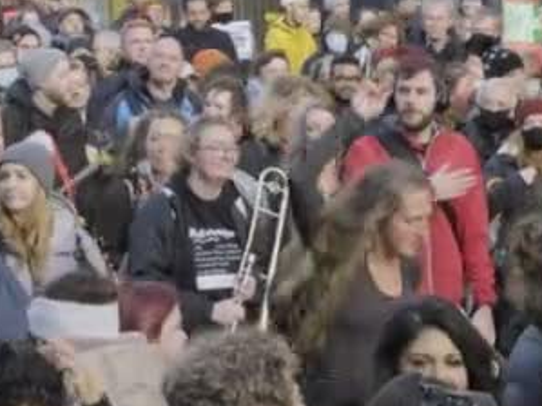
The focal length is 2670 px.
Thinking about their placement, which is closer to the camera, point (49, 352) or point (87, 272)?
point (49, 352)

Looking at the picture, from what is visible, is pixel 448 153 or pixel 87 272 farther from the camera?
pixel 448 153

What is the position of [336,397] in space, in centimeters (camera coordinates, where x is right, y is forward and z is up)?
(17, 702, -51)

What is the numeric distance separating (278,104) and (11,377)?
6955 mm

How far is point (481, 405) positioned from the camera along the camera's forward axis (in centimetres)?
570

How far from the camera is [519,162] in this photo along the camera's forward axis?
11.9 m

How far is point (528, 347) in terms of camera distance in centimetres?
628

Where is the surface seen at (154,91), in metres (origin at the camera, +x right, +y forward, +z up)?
(-0.60, 13.78, 0.58)

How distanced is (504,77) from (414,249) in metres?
7.12

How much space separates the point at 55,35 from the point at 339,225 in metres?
14.0

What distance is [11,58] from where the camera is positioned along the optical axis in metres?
16.2

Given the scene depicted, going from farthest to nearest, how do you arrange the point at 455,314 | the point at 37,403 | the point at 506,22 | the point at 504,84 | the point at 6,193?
the point at 506,22 → the point at 504,84 → the point at 6,193 → the point at 455,314 → the point at 37,403

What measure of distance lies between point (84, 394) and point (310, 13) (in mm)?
16350

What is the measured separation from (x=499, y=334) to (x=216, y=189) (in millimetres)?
1396

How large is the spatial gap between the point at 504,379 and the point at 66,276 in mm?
1212

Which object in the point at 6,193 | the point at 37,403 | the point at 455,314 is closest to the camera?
the point at 37,403

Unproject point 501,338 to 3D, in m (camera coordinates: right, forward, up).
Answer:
(0.86, 9.98, -0.51)

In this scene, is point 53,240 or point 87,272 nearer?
point 87,272

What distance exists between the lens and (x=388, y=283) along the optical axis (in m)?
7.40

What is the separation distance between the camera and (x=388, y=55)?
617 inches

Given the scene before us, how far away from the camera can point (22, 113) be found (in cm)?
1255

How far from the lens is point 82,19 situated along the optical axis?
2147 cm

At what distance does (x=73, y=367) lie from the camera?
528 cm
